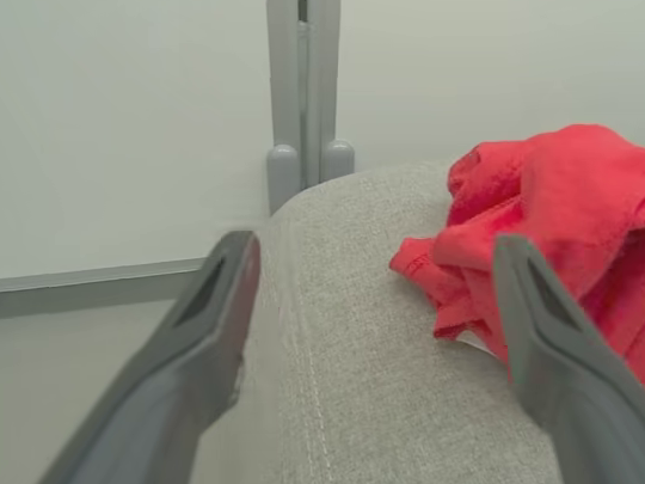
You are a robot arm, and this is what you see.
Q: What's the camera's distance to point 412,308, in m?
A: 0.301
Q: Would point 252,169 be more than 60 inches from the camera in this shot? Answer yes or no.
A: No.
